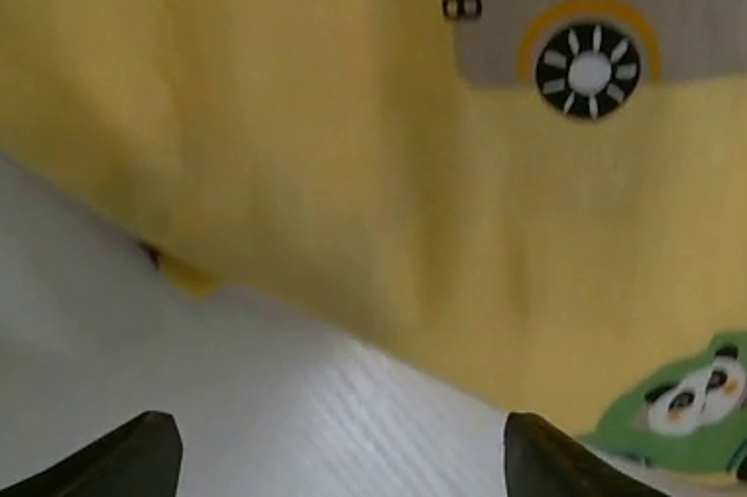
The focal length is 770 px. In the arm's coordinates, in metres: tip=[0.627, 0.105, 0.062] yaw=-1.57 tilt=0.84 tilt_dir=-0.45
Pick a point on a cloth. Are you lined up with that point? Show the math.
Cloth: pixel (618, 140)
Going straight down, the gripper lands at: (281, 394)
Gap right in the image ≈ 0.050 m
Gap up in the image ≈ 0.055 m
Image right, in the arm's axes = (cos(yaw), sin(yaw)) = (cos(-1.57), sin(-1.57)) = (0.001, -1.000)
Image up, in the arm's axes = (-sin(yaw), cos(yaw)) = (1.000, 0.001)
Move = gap right * image right + gap up * image up = 0.050 * (0.001, -1.000) + 0.055 * (1.000, 0.001) = (0.055, -0.050) m
New position = tip + move = (0.627, 0.105) + (0.055, -0.050) = (0.682, 0.055) m
Distance to move = sqrt(0.055^2 + (-0.050)^2) = 0.074 m
Lined up (within 0.02 m)? 0.074 >= 0.02, so no
